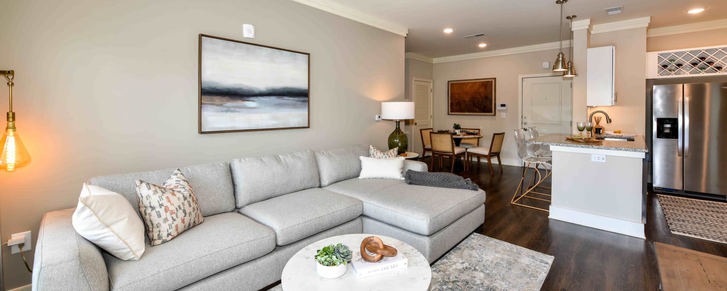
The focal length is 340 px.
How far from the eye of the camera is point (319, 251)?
164cm

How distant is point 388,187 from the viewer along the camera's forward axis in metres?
3.17

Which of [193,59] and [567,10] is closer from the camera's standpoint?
[193,59]

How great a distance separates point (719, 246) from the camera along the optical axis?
9.13 ft

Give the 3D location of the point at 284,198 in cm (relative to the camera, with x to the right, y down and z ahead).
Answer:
(-65, 43, 280)

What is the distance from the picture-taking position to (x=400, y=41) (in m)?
4.84

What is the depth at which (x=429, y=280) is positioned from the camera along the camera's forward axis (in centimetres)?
159

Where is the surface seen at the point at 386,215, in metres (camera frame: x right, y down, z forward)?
(0.18, 0.55, 2.67)

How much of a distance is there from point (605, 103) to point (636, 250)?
2518mm

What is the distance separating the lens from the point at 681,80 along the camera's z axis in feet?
15.4

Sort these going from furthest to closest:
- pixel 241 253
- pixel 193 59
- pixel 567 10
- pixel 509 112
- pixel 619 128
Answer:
1. pixel 509 112
2. pixel 619 128
3. pixel 567 10
4. pixel 193 59
5. pixel 241 253

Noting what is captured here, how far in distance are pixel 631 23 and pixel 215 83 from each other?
5239 mm

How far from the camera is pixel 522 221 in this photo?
3.45 m

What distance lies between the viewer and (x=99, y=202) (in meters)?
1.67

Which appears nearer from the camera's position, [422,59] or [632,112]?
[632,112]

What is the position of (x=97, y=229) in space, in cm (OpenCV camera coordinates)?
(-128, 40, 163)

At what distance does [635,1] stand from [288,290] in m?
4.65

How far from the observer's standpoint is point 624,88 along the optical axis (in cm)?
482

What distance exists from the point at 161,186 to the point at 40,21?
125cm

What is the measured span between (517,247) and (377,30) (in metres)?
3.03

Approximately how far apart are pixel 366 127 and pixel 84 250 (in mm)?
3188

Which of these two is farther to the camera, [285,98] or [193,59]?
[285,98]

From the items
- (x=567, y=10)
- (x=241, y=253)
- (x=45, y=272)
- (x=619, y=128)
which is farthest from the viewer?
(x=619, y=128)
